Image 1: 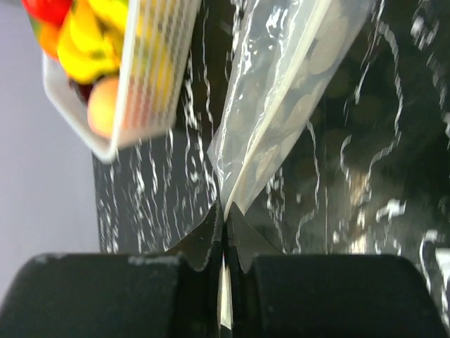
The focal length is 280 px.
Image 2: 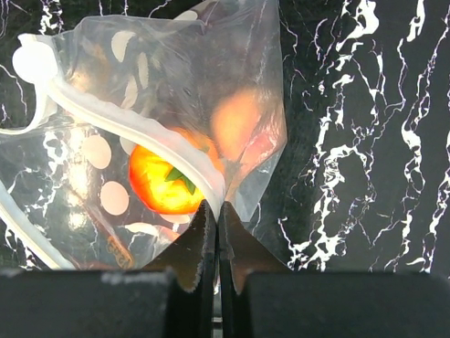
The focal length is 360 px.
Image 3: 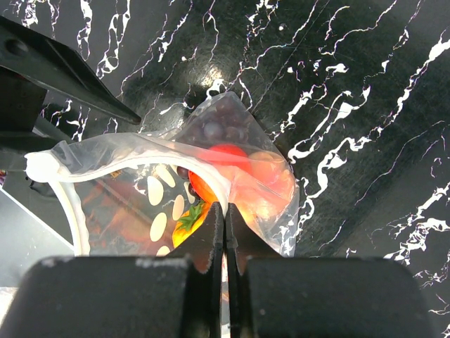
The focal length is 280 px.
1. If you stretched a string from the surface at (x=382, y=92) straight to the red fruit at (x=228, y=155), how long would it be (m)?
0.193
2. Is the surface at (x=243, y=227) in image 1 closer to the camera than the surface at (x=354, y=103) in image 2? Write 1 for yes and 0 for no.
1
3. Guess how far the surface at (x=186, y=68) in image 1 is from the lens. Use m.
0.376
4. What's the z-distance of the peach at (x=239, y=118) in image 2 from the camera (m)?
0.361
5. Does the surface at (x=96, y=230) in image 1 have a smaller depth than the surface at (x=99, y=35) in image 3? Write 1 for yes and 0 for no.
0
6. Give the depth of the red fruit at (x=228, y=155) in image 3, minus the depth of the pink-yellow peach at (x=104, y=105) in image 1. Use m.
-0.051
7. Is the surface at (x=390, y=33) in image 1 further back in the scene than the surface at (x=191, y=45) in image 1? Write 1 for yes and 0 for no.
0
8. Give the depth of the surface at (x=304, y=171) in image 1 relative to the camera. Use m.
0.262
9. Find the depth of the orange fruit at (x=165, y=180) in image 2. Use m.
0.284
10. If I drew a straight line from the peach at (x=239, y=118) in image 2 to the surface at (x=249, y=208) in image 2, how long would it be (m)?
0.107
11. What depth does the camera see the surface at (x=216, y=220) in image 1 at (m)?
0.114
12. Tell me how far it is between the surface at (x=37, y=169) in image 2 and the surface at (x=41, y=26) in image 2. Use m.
0.147
